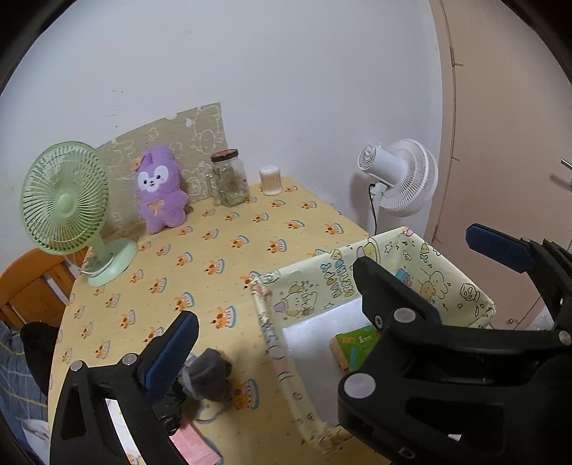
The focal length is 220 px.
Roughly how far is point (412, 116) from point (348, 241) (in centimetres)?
82.9

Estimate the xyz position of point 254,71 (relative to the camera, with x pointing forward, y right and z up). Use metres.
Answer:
(0.467, -0.096, 0.507)

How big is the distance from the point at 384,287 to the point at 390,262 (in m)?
0.200

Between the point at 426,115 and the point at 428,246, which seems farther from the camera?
the point at 426,115

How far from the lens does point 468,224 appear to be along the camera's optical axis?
85.9cm

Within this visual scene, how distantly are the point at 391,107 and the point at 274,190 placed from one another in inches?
25.16

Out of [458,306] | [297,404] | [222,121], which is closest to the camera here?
[297,404]

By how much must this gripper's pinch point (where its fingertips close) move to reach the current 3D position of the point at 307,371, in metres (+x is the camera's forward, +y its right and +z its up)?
(0.079, 0.021, -0.095)

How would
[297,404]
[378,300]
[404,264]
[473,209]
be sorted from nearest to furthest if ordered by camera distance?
[378,300], [297,404], [404,264], [473,209]

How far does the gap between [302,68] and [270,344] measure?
72.5 centimetres

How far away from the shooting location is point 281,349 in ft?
0.472

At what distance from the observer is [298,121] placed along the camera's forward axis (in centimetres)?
60.9

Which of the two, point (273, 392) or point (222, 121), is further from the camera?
point (222, 121)

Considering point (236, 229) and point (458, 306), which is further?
point (236, 229)

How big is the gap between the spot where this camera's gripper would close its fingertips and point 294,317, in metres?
0.120

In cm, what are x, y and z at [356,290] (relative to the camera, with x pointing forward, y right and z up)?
(25.5, 8.2, -4.9)

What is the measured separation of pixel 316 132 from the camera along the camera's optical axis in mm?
653

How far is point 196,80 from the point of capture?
0.422 metres

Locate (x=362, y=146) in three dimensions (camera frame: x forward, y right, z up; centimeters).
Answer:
(74.8, 28.5, 39.9)

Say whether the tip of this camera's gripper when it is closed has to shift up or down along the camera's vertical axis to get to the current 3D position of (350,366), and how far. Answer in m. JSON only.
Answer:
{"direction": "down", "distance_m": 0.076}

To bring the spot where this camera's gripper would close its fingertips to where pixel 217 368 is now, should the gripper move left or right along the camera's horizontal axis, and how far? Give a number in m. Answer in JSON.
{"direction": "left", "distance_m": 0.072}

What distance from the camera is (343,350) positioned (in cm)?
19.8

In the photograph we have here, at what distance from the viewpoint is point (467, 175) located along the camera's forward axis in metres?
0.765

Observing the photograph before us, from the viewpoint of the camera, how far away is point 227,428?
168 mm

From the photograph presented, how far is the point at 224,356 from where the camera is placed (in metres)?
0.241

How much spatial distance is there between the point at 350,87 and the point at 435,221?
0.911m

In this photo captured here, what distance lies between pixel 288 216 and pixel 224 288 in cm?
22.3
